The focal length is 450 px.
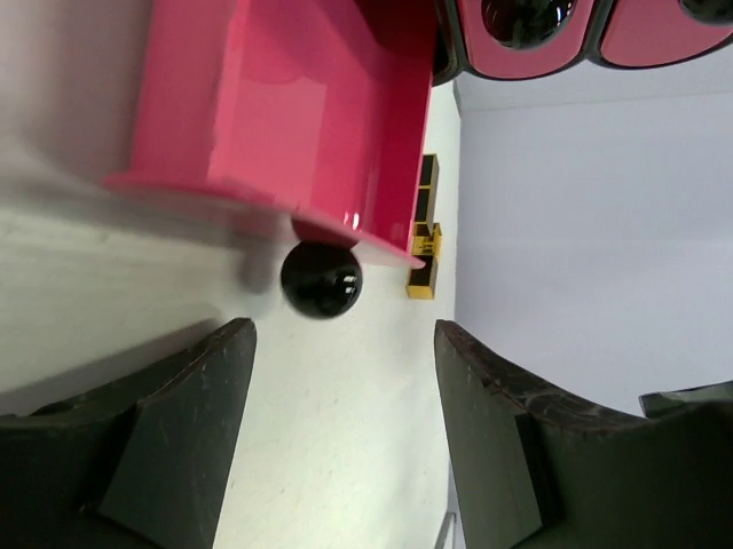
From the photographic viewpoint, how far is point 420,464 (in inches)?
19.92

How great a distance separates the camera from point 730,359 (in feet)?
2.290

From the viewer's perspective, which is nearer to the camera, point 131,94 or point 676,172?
point 131,94

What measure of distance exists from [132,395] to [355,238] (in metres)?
0.082

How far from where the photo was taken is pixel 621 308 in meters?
0.746

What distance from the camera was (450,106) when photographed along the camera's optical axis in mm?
636

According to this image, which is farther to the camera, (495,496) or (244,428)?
(244,428)

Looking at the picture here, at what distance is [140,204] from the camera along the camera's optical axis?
0.115m

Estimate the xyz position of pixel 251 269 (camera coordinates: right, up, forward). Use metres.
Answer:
(-0.039, 0.004, 0.166)

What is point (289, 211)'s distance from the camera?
106 mm

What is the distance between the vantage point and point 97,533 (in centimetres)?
7.0

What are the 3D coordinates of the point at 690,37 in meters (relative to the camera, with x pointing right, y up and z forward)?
(0.137, 0.100, 0.184)

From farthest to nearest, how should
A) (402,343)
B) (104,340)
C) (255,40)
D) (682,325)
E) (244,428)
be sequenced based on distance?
(682,325) → (402,343) → (244,428) → (255,40) → (104,340)

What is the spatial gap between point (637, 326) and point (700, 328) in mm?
89

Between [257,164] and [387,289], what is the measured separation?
210 mm

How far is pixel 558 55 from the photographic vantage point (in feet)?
0.662

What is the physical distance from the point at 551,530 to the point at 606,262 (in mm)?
798

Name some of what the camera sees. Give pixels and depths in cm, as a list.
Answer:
- pulled-out pink drawer (286, 114): 16.4 cm
